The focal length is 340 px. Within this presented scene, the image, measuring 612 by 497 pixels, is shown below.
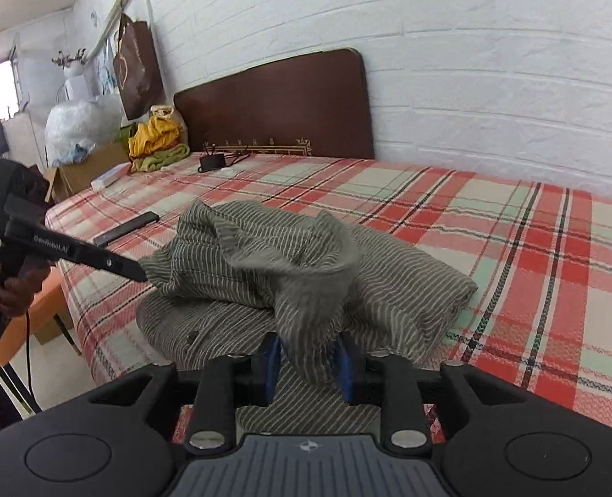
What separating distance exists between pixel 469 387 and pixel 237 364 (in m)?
0.06

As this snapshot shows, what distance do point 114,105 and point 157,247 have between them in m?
1.31

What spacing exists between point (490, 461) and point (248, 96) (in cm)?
97.1

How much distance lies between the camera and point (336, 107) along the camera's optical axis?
70.5cm

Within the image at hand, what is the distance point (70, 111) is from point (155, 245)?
1.29m

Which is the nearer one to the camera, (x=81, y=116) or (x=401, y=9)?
(x=401, y=9)

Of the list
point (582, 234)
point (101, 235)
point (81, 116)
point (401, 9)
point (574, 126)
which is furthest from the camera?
point (81, 116)

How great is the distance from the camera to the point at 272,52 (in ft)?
2.50

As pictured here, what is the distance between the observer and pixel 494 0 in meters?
0.39

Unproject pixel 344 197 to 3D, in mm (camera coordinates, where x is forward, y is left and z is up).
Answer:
(542, -62, 82)

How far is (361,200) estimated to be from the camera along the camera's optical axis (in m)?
0.52

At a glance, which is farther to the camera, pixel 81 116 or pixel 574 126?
pixel 81 116

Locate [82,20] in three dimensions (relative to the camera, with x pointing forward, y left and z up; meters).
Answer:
(1.550, 1.488, 1.535)

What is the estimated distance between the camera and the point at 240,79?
0.87m

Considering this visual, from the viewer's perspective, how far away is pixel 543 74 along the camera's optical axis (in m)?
0.40

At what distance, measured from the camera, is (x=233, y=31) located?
81.3 centimetres

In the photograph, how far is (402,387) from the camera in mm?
76

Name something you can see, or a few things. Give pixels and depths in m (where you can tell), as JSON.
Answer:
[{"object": "plaid bed", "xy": [552, 245], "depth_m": 0.311}, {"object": "grey striped garment", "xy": [300, 277]}, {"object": "white brick wall", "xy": [506, 67], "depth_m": 0.436}, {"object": "dark phone", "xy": [126, 228], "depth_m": 0.622}]
